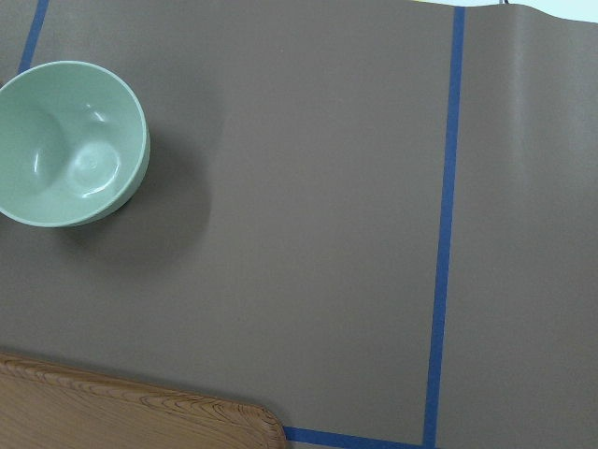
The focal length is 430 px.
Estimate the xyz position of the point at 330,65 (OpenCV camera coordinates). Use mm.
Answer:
(29, -152, 407)

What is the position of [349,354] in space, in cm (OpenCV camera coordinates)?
(4.1, 10.3, 35.2)

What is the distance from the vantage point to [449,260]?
0.367 m

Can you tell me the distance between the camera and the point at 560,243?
370 mm

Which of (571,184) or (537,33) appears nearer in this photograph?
(571,184)

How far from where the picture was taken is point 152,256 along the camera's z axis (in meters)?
0.370

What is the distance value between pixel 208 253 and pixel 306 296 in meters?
0.091

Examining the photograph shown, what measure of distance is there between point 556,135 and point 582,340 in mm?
179

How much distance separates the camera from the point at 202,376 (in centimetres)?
34.8

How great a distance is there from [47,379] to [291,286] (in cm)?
20.6

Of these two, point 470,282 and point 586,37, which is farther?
point 586,37

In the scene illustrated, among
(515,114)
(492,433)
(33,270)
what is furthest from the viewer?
(515,114)

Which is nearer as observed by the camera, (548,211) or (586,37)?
(548,211)

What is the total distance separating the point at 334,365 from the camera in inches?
13.78

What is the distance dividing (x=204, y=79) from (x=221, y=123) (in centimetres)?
4.8

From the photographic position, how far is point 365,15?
41.8 centimetres

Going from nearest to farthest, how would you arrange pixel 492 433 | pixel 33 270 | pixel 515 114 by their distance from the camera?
pixel 492 433
pixel 33 270
pixel 515 114

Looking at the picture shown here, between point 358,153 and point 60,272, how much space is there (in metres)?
0.276

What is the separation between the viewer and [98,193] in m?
0.377

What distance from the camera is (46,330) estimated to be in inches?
14.06

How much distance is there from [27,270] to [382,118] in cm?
33.6

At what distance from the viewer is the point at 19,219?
323 millimetres

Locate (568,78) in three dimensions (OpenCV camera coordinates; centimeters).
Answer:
(25.0, -13.8, 40.2)
